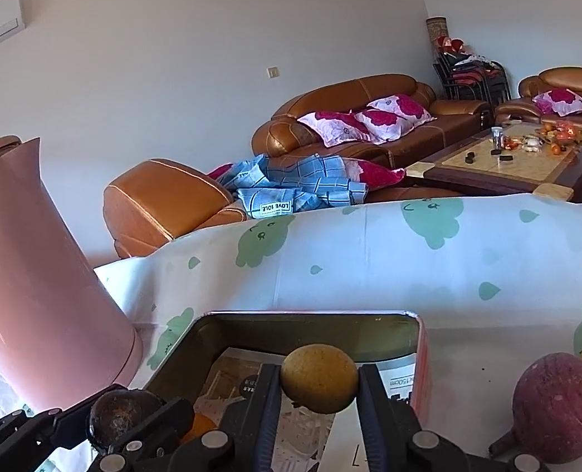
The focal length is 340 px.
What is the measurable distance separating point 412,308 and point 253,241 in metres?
0.139

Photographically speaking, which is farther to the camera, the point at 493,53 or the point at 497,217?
the point at 493,53

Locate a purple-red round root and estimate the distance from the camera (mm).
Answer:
(560, 415), 89 mm

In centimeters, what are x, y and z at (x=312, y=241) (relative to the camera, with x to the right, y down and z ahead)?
(1.6, 0.4, 25.6)

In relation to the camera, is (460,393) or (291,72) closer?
(460,393)

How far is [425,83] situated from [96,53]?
11.234 feet

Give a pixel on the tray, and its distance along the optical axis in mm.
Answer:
[312,318], 193 mm

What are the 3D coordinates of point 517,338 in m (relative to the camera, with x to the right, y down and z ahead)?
(0.136, 0.058, 0.167)

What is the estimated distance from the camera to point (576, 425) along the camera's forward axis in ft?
0.273

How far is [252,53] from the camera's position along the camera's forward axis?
2485mm

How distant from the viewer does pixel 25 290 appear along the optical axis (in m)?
0.196

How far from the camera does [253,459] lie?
0.069m

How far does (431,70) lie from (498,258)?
14.239 ft

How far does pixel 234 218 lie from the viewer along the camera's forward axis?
1.077 meters

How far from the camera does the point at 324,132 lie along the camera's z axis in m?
2.262

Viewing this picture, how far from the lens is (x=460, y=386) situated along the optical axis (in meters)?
0.162

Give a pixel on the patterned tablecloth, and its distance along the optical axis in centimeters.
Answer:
[535, 265], 17.6 centimeters

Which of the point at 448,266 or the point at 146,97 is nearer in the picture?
the point at 448,266

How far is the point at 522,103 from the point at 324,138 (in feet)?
6.727

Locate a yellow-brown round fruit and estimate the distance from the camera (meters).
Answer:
[321, 384], 0.103 meters

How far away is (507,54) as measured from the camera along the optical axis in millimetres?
2972
